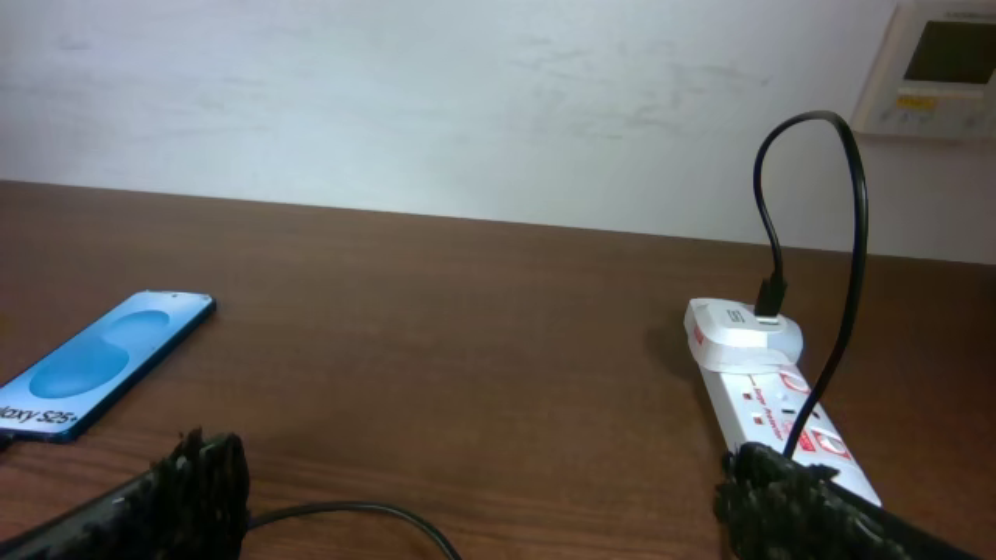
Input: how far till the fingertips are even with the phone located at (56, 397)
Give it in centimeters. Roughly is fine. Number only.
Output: 19
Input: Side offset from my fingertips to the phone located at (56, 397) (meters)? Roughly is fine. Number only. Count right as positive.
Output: -0.28
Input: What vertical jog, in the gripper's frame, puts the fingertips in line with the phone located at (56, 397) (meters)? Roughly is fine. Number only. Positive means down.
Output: 0.13
